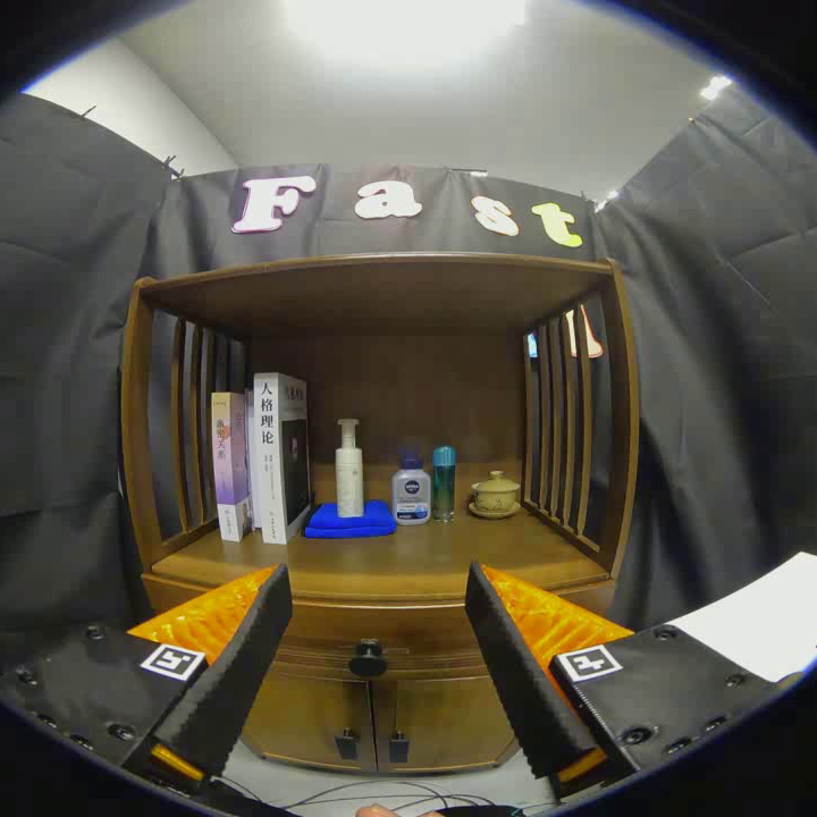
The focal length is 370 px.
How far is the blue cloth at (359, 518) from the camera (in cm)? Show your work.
Physical size ≈ 12.0 cm
Edge pixels: (309, 522), (392, 516)
Size in the image = sqrt((392 - 309)^2 + (522 - 516)^2) = 83 px
Depth = focal length * physical size / size in the image = 370 * 12.0 / 83 = 53.5 cm
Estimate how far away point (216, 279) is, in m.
0.34
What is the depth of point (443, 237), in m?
1.08
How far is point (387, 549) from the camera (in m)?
0.46
